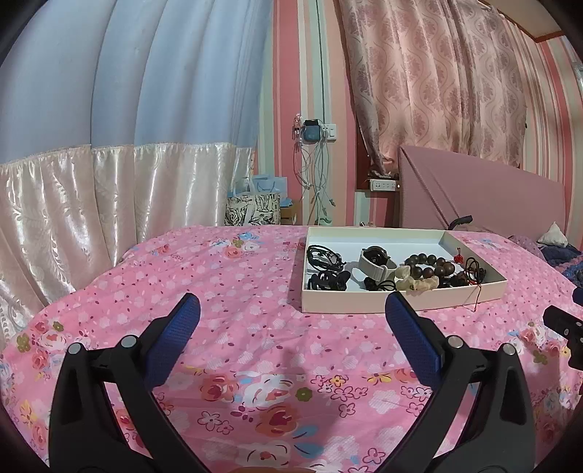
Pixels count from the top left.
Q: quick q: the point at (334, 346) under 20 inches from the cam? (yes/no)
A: yes
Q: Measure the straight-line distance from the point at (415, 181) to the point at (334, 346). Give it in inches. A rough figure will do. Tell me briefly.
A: Around 42 inches.
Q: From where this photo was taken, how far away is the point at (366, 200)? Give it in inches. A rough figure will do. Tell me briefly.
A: Somewhere near 46 inches.
